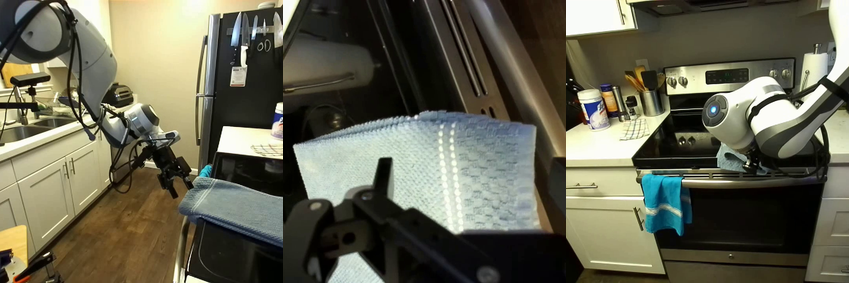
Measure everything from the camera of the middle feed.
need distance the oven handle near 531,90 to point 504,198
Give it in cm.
The vector from the oven handle near 531,90 to point 504,198 has a length of 10 cm.

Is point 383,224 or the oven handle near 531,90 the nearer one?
In the comparison between point 383,224 and the oven handle near 531,90, the closer to the camera is point 383,224.

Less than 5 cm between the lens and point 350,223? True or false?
False.

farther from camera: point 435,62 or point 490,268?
Measured from the camera, the farther of point 435,62 and point 490,268 is point 435,62.

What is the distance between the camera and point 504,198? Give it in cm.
The camera depth at point 504,198 is 20 cm.

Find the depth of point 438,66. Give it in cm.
The camera depth at point 438,66 is 26 cm.

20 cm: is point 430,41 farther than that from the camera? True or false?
True.

